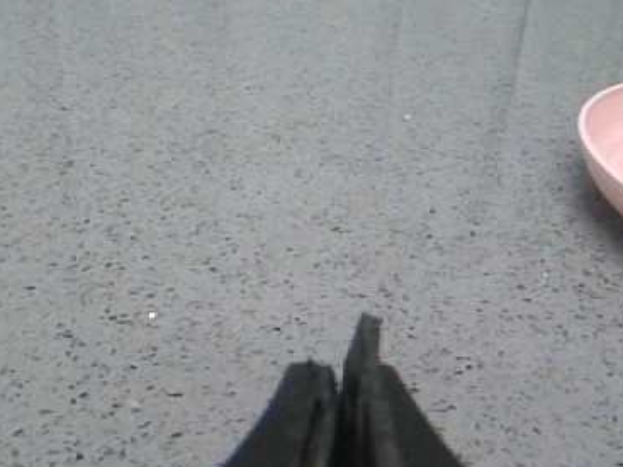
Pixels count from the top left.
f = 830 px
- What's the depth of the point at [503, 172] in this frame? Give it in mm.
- 353 millimetres
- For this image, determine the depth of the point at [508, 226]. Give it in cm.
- 30.8 centimetres
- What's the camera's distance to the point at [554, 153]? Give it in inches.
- 14.7 inches
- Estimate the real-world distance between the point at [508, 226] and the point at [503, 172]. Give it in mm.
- 51 millimetres
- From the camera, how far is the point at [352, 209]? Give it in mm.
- 314 millimetres
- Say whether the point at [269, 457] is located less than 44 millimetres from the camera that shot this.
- No
